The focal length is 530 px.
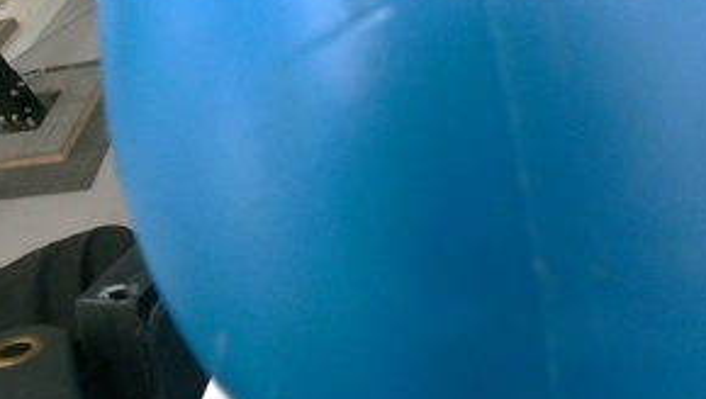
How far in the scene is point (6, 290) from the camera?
1.126 feet

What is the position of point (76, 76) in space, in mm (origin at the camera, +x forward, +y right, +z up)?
(1601, -817, 365)

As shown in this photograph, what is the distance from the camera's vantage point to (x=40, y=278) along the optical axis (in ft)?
1.143

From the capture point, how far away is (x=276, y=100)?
46 millimetres

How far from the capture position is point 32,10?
2.020 m

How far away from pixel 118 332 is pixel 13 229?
1.384 metres

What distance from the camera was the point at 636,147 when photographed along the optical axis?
0.145 ft

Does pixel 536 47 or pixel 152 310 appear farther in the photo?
pixel 152 310

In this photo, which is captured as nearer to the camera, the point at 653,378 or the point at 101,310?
the point at 653,378

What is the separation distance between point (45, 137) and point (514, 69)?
5.279ft

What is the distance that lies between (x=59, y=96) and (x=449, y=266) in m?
1.743

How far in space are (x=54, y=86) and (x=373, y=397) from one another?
1.796 m

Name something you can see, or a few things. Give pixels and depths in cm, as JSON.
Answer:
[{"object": "bottle", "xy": [449, 147], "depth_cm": 4.4}]

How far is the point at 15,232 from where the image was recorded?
123.4 centimetres

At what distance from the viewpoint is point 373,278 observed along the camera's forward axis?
0.156 feet

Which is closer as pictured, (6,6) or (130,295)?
(130,295)

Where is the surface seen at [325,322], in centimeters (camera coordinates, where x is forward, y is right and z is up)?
(5.0, -0.3, -1.2)

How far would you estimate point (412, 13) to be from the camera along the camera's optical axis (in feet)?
0.140
